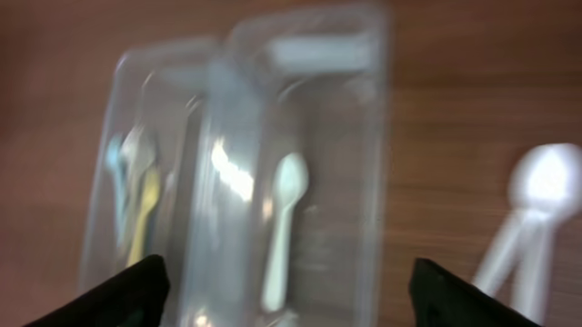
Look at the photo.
measured fingertip distance to the white spoon at pixel [292, 178] (millimetres): 226
